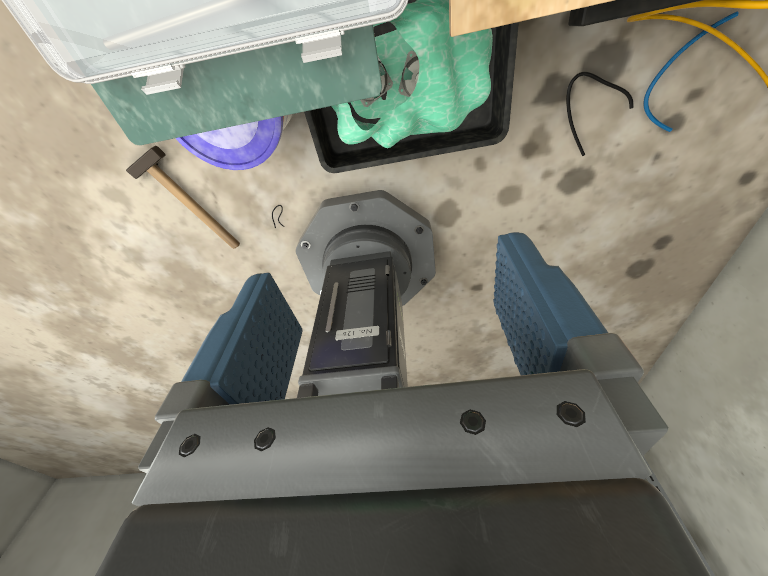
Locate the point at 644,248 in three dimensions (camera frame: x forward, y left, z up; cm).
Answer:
(87.0, -75.2, 11.4)

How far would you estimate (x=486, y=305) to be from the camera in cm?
102.3

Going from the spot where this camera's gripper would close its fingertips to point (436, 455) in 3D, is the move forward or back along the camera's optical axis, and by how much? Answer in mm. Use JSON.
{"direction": "back", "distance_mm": 76}

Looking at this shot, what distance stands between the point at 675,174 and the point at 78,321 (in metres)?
1.867

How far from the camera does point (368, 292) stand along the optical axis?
2.049 feet

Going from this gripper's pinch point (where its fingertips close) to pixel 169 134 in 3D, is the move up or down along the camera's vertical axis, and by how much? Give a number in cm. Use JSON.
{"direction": "up", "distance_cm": 15.3}

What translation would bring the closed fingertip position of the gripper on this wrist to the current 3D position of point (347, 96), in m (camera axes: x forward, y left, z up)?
(0.147, 0.035, 0.177)

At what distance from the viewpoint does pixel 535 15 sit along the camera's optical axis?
301 mm

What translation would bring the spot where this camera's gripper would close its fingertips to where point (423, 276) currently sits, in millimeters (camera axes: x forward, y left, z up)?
(747, -114, 34)

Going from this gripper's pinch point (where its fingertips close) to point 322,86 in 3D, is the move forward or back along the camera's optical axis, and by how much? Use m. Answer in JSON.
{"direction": "forward", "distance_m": 0.142}

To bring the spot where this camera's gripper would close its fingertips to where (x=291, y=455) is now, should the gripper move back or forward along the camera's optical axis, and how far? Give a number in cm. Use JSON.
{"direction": "back", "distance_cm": 7.1}

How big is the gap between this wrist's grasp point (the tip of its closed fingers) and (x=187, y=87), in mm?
293

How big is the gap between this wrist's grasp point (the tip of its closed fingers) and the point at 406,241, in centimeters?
68.2

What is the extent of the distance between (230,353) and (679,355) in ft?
5.109

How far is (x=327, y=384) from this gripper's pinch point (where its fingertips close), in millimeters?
408

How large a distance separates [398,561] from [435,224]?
813 mm

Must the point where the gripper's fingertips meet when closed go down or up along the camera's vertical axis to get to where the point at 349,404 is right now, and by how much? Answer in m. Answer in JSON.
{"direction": "down", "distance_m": 0.025}

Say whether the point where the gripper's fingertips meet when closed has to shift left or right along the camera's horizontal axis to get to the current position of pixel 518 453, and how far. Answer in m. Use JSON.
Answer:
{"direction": "right", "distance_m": 0.022}

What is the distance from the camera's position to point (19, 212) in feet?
2.598

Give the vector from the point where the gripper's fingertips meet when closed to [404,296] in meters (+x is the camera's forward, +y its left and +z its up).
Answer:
(0.800, -0.062, -0.026)
